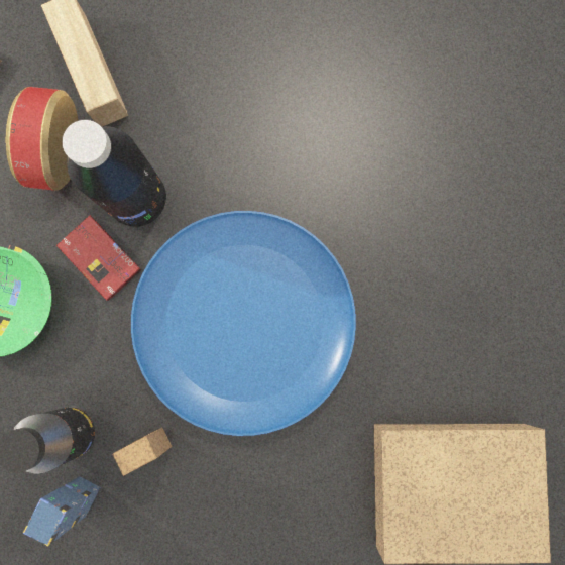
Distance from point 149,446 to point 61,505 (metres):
0.077
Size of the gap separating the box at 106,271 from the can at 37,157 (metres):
0.033
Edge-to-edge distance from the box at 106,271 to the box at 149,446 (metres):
0.123
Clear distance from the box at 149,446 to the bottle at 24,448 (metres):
0.031
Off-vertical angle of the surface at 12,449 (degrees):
90
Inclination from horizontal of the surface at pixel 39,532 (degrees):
0
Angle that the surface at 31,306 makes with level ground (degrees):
34
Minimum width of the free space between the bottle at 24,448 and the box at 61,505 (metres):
0.017
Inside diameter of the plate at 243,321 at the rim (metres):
0.192
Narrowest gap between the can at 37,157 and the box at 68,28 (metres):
0.008
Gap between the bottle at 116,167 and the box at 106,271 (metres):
0.014
